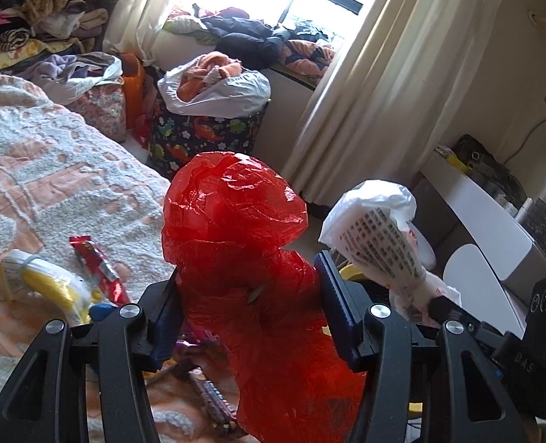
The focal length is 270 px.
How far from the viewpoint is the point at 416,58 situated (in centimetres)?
98.3

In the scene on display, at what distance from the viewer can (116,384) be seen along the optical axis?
0.046 metres

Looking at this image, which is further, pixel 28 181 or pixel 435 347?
pixel 28 181

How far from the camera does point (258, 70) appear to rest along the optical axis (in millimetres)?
1230

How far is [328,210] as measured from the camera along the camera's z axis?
4.943 ft

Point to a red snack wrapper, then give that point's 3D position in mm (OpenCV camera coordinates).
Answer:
[101,268], at (-150, 45, 198)

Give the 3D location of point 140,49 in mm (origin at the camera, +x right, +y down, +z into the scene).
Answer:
(-772, -1004, 1184)

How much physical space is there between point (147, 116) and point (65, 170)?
1.290 metres

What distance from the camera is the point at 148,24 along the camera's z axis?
1.094m

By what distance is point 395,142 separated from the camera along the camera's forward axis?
3.810 ft

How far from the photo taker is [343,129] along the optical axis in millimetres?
1201

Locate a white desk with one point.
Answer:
(481, 216)

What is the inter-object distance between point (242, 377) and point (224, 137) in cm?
105.6

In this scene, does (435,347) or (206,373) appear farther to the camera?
(206,373)

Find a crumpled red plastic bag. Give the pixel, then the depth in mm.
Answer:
(235,220), 90 mm

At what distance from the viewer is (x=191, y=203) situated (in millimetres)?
92

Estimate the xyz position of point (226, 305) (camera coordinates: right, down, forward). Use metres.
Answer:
(-0.017, 0.032, 0.095)

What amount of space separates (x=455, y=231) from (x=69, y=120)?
1.758m

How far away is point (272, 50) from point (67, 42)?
1.194 metres

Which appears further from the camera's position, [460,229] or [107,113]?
[460,229]
